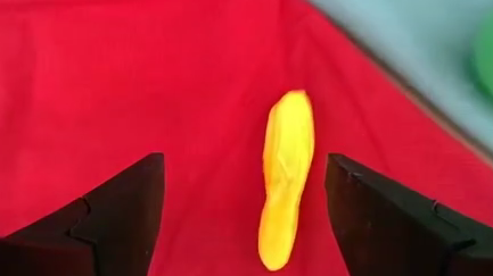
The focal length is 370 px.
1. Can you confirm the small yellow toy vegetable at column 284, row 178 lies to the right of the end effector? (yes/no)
yes
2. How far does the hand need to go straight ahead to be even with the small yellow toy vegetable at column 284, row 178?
About 0.019 metres, forward only.
